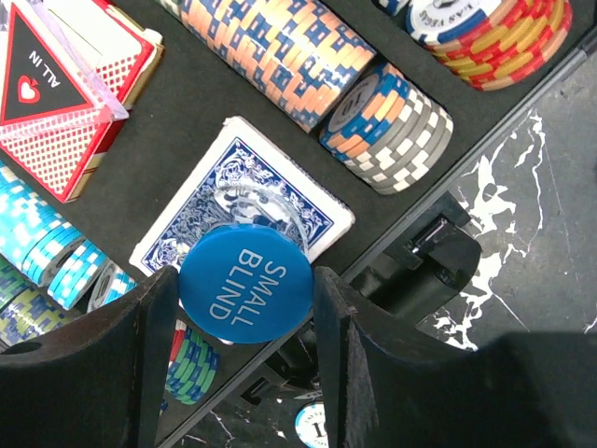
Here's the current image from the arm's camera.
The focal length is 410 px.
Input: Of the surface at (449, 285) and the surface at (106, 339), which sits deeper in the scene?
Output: surface at (449, 285)
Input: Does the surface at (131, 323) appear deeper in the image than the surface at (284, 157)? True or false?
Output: false
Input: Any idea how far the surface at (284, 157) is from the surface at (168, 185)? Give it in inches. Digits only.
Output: 2.3
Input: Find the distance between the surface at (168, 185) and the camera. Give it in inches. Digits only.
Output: 7.2
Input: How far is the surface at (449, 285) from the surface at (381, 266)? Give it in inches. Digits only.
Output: 1.4
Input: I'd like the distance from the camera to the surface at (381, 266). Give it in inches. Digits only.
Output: 8.8
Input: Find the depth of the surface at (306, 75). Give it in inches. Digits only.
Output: 5.7
